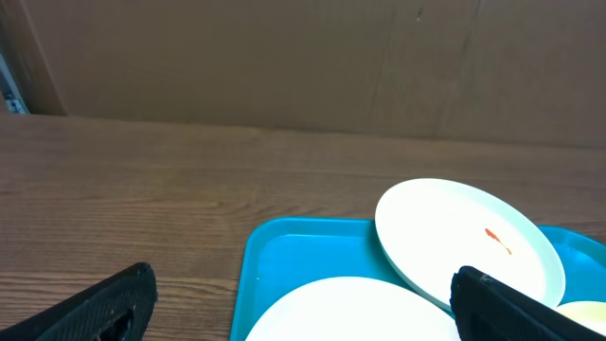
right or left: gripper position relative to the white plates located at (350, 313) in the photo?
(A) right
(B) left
(B)
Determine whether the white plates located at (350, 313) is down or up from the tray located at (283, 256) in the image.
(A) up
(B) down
(B)
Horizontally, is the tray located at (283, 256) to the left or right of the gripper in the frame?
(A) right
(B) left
(B)
